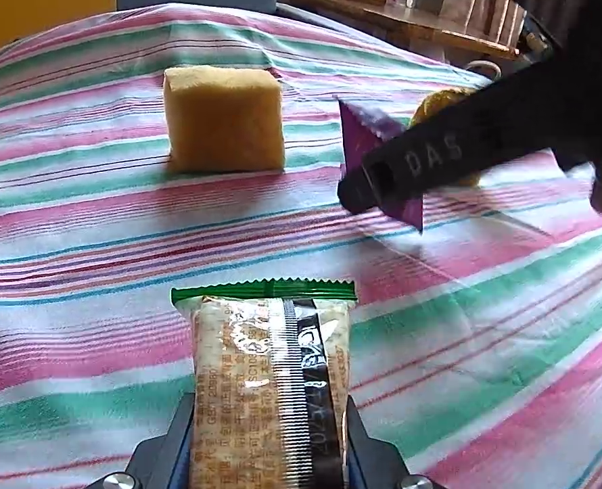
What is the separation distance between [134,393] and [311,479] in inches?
2.60

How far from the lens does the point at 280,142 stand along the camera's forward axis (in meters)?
0.24

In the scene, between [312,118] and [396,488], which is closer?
[396,488]

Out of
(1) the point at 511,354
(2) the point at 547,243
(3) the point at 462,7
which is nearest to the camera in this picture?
(1) the point at 511,354

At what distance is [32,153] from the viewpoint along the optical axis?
223mm

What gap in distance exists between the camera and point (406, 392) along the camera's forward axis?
0.14 m

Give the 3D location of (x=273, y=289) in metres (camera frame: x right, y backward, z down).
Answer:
(-0.008, -0.122, 0.013)

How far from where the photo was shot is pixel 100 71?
320mm

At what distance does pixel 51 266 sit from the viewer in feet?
0.50

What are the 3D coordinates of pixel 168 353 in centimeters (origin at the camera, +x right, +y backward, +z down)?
(-4.5, -13.2, 3.6)

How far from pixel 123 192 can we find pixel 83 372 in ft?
0.36

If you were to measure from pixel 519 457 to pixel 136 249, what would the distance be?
17.4 centimetres

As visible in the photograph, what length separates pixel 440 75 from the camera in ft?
1.71

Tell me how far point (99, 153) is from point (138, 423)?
7.11 inches

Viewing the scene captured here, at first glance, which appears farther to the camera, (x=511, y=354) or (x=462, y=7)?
(x=462, y=7)

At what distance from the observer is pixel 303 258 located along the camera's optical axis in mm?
184

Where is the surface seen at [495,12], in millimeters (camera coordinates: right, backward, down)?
(767, -1316, -922)

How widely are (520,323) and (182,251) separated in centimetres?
15.7

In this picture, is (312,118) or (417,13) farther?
(417,13)

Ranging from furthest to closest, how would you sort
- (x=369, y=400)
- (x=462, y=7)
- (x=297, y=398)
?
(x=462, y=7) > (x=369, y=400) > (x=297, y=398)

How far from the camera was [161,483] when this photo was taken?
68 millimetres

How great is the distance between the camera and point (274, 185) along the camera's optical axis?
228mm

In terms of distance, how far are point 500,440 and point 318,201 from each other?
0.15 m
